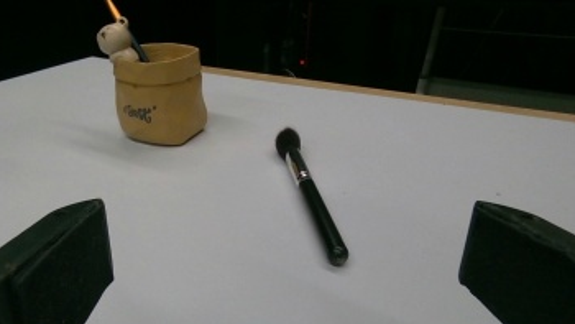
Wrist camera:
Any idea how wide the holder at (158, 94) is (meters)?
0.077
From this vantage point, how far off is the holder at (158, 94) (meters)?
0.303
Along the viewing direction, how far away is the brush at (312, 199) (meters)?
0.228
